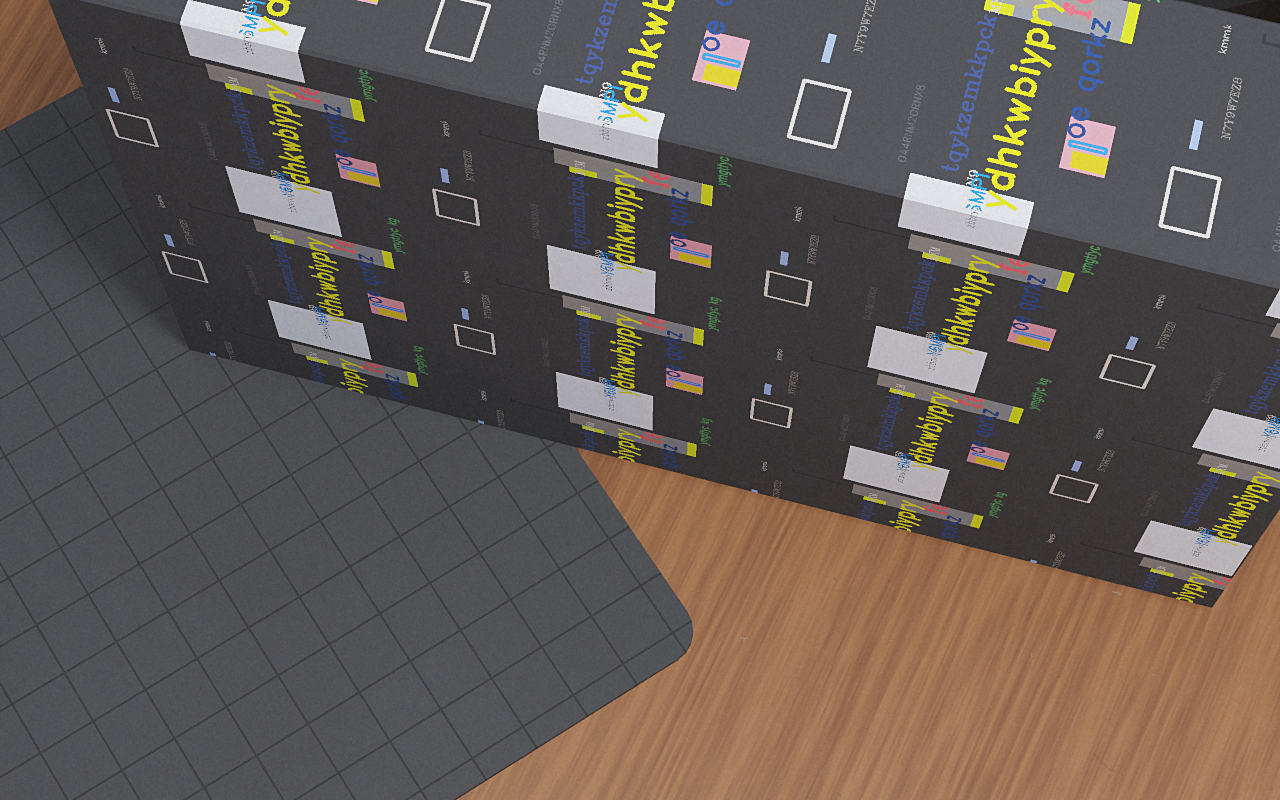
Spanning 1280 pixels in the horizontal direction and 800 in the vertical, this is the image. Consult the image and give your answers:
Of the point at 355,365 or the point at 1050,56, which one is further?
the point at 355,365

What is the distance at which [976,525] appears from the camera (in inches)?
27.85

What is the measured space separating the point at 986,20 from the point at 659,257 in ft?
0.308

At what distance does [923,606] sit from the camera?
0.720 meters

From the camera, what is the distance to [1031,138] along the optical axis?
1.801 feet

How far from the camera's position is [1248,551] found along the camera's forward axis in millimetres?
673

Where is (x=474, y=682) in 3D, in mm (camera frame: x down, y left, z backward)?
(75, 44, -710)

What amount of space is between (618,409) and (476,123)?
0.491ft

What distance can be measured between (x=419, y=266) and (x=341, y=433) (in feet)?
0.341

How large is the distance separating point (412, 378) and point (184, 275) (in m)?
0.068

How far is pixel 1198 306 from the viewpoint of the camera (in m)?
0.554

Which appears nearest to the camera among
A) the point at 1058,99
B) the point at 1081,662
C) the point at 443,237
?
the point at 1058,99

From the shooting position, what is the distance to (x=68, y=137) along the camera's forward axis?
76.9 cm

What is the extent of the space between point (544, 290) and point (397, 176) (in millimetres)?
55

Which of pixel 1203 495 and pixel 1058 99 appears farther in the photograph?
pixel 1203 495

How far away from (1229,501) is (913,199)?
14.9 centimetres

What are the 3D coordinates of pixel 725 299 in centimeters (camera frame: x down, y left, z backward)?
(-2.3, -2.0, -61.5)

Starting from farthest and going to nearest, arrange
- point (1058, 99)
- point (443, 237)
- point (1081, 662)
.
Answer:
point (1081, 662), point (443, 237), point (1058, 99)

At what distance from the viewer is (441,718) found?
2.319 feet

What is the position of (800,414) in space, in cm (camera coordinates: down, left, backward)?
(0.4, -4.0, -66.8)

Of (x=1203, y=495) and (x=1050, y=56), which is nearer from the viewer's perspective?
(x=1050, y=56)

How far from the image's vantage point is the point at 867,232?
22.18 inches

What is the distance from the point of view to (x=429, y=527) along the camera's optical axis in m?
0.726
